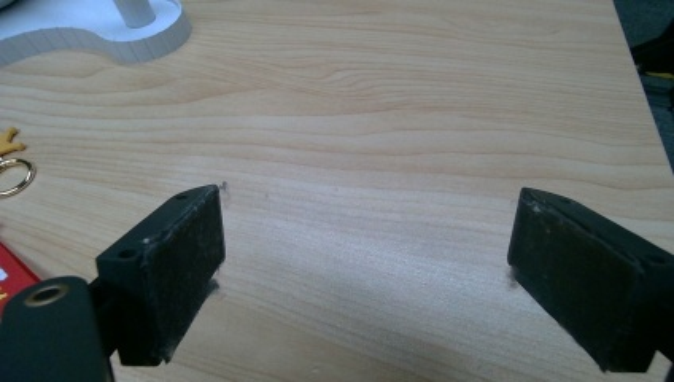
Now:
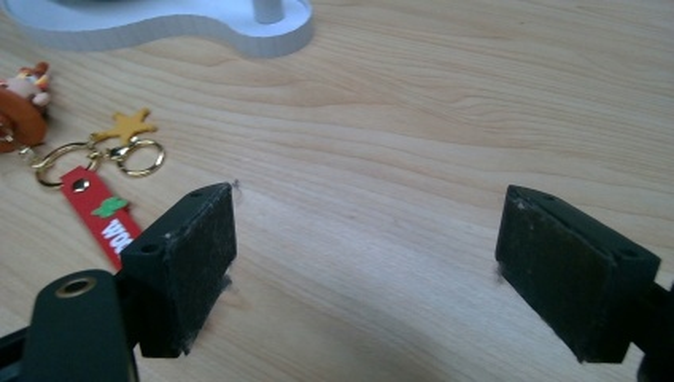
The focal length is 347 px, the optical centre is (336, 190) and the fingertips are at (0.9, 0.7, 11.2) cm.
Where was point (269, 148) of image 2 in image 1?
[145, 148]
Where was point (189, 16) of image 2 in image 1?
[56, 29]
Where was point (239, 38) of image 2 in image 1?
[110, 46]
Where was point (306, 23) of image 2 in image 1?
[177, 21]
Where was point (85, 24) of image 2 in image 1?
out of view
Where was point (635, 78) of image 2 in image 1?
[490, 33]
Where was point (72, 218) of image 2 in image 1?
out of view
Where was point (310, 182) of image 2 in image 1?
[185, 173]
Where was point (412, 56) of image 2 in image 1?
[286, 40]
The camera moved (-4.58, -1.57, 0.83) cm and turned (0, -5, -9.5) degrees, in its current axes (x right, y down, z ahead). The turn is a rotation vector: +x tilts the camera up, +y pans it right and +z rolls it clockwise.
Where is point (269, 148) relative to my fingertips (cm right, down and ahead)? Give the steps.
Match in image 1: (145, 148)
Lens distortion: small
With the camera's turn undone = (145, 148) rotated by (0, 5, 9.5) degrees = (192, 123)
Parallax in x = 192 − 269 = -77 px
Pixels from centre = 192 − 336 = -144 px
Depth = (focal length × move right − pixels from centre × move ahead) ÷ parallax = (347 × (-4.58) − (-144) × 0.83) ÷ (-77) = (-1589.26 − (-119.52)) ÷ (-77) = -1469.74 ÷ (-77) = 19.1 cm
Right of the camera = (x − centre x) × depth ÷ focal length = (269 − 336) × 19.1 ÷ 347 = -3.7 cm
Down from the camera = (y − centre y) × depth ÷ focal length = (148 − 190) × 19.1 ÷ 347 = -2.3 cm
Offset = (right, down, depth) − fingertips = (-3.7, -2.3, 19.1) − (0.9, 0.7, 11.2) = (-4.6, -3.0, 7.9) cm
If I closed now, would that point be between the fingertips? no
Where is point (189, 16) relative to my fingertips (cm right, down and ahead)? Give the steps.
Match in image 1: (56, 29)
Lens distortion: small
With the camera's turn undone = (56, 29) rotated by (0, 5, 9.5) degrees = (130, 0)
Parallax in x = 130 − 189 = -59 px
Pixels from centre = 130 − 336 = -206 px
Depth = (focal length × move right − pixels from centre × move ahead) ÷ parallax = (347 × (-4.58) − (-206) × 0.83) ÷ (-59) = (-1589.26 − (-170.98)) ÷ (-59) = -1418.28 ÷ (-59) = 24.0 cm
Right of the camera = (x − centre x) × depth ÷ focal length = (189 − 336) × 24.0 ÷ 347 = -10.2 cm
Down from the camera = (y − centre y) × depth ÷ focal length = (16 − 190) × 24.0 ÷ 347 = -12.0 cm
Offset = (right, down, depth) − fingertips = (-10.2, -12.0, 24.0) − (0.9, 0.7, 11.2) = (-11.1, -12.7, 12.8) cm
If I closed now, would that point be between the fingertips? no
